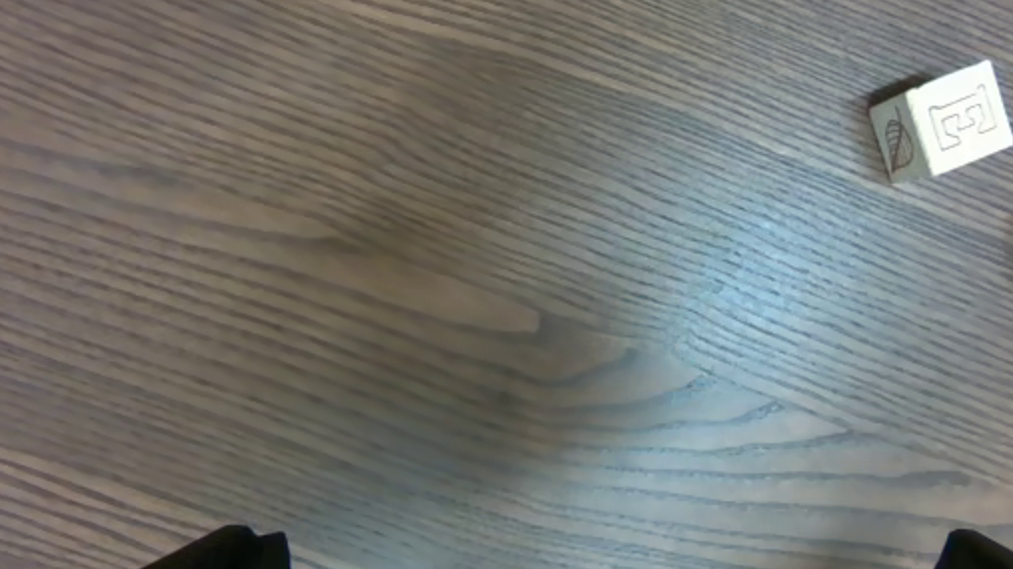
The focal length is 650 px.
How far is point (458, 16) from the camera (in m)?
0.238
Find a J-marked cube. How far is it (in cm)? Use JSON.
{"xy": [940, 126], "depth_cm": 21.7}
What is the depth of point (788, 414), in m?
0.260
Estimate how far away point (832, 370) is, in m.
0.258
